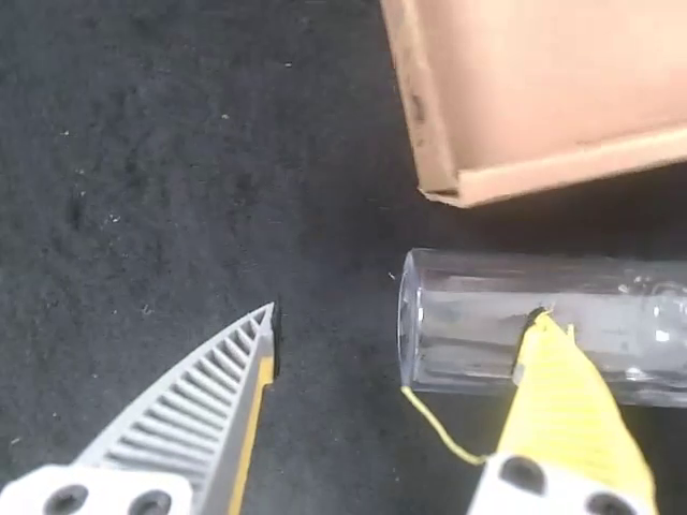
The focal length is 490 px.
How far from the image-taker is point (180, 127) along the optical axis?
164 millimetres

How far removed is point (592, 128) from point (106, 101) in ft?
0.523

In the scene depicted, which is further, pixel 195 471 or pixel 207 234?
pixel 207 234

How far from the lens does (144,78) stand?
0.163 m

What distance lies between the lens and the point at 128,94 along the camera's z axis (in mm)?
164

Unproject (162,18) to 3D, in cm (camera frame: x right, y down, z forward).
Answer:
(-5.5, -7.7, 16.1)

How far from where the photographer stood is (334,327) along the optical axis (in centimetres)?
16.8

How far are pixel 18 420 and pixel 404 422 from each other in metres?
0.138

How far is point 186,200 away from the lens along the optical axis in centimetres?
16.7

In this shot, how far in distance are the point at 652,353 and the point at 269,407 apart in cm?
11.8

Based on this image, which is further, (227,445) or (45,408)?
(45,408)

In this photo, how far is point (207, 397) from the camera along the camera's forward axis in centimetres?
9.8

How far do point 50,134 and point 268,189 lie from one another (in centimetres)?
7.6

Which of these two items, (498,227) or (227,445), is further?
(498,227)

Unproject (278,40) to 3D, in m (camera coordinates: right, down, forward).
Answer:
(-0.017, -0.069, 0.160)

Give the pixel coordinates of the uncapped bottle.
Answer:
(472, 323)

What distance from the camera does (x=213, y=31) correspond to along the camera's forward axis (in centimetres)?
16.1

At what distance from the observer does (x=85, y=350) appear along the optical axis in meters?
0.173
